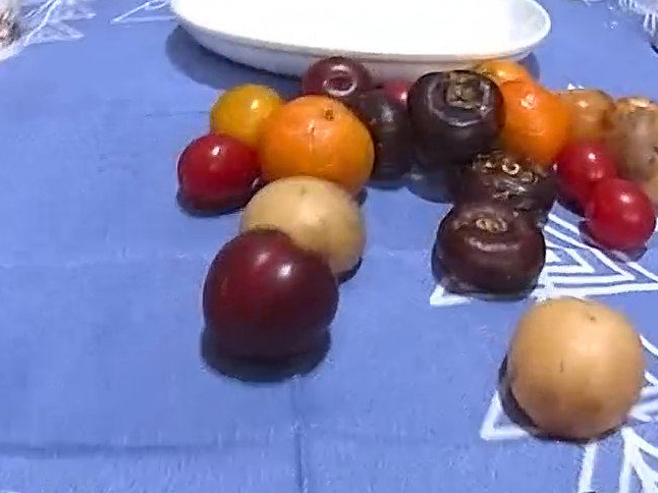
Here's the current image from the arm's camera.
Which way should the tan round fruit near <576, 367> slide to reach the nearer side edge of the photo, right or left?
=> Right.
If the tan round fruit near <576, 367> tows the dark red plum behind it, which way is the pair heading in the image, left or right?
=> Right.
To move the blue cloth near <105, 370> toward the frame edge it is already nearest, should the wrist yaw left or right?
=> Right.
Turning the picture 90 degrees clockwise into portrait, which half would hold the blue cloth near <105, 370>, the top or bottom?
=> Top.
